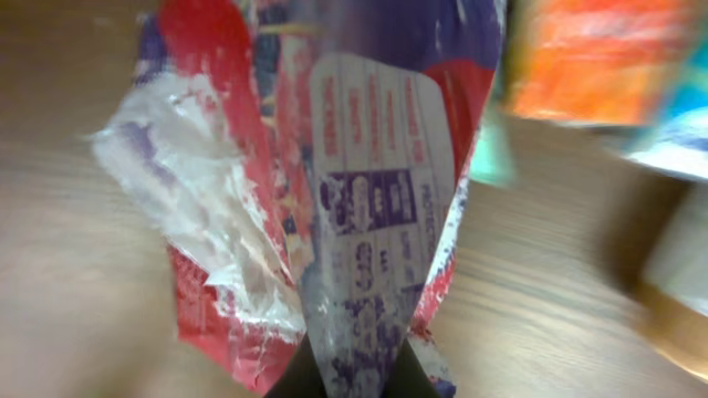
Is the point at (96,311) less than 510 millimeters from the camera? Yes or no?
Yes.
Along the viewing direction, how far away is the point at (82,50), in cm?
Approx. 19.7 centimeters.
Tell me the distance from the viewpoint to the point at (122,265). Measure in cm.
Approx. 25.3 centimeters.
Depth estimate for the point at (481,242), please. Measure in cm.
Approx. 19.2 centimeters.
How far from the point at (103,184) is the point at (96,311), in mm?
Approx. 115 millimeters.
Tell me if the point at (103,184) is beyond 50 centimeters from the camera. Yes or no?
No.
